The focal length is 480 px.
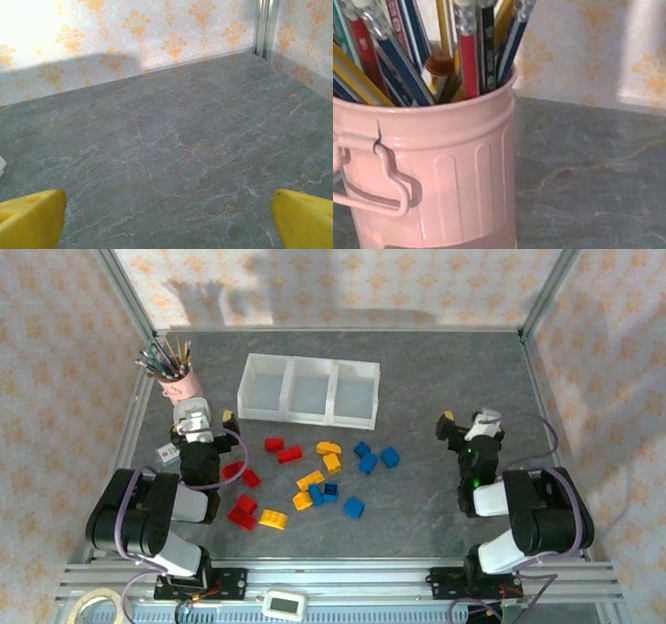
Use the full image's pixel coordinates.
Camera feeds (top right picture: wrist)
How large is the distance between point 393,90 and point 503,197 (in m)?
0.080

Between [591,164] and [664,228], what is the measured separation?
0.095 metres

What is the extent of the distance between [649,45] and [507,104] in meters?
0.282

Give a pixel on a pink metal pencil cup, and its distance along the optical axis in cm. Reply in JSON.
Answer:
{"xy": [424, 176], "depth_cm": 22.5}

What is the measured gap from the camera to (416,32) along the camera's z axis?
26.8cm

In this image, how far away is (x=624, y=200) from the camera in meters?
0.337

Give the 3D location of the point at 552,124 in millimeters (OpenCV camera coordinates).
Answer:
(50, 0, 452)

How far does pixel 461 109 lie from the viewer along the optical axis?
21.4 centimetres

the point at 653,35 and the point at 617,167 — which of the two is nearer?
the point at 617,167

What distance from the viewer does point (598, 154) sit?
0.397 metres

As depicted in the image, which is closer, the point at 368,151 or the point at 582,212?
the point at 368,151

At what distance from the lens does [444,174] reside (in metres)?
0.227

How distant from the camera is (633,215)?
0.320m

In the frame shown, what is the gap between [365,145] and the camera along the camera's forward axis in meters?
0.218

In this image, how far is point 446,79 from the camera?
22.0 cm

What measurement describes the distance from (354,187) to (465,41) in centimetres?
9.5

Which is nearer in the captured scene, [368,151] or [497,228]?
[368,151]

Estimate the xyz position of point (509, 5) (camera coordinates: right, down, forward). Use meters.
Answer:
(0.005, -0.048, 0.205)
